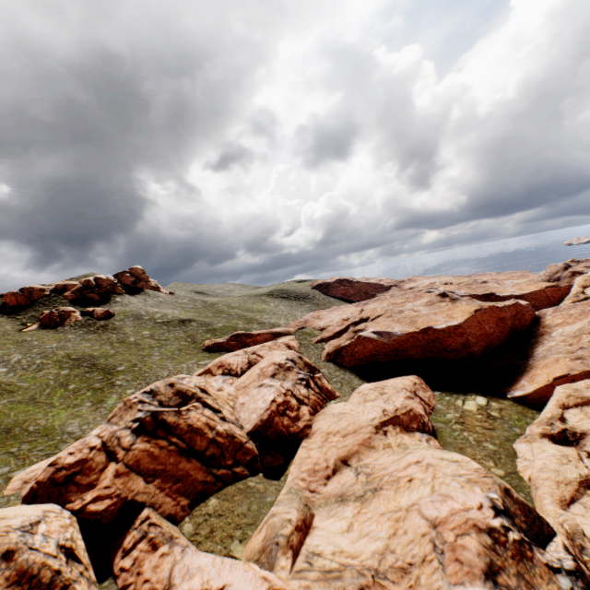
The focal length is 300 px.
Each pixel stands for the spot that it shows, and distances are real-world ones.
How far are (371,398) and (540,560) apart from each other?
808 inches

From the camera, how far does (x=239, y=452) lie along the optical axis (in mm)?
27438

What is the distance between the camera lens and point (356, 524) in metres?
20.3

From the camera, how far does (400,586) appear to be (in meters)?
16.1

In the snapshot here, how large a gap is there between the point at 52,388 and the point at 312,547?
3789cm

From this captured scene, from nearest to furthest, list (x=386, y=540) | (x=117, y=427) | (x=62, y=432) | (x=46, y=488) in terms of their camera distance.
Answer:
1. (x=386, y=540)
2. (x=46, y=488)
3. (x=117, y=427)
4. (x=62, y=432)

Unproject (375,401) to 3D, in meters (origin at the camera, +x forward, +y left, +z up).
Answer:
(34.59, -9.46, -12.49)

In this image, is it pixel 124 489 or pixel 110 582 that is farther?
pixel 124 489

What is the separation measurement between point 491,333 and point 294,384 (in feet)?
122

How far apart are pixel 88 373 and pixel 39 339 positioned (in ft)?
58.3

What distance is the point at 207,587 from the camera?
56.0 feet

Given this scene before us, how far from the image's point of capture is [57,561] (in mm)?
16188

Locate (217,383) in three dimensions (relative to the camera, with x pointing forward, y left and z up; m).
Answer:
(38.78, 10.24, -11.69)

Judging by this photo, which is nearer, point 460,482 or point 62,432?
point 460,482

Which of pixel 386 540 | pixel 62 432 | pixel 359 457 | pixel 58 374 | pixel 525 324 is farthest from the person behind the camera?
pixel 525 324

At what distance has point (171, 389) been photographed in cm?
3012

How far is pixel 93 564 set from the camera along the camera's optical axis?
18.9 metres

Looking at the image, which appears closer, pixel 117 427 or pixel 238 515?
pixel 238 515

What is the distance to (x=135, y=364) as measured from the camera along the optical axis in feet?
148

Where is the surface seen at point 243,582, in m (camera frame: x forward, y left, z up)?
(16.83, 2.92, -16.38)

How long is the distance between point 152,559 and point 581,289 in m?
82.5

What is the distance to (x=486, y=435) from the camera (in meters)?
32.6

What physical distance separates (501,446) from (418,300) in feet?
149
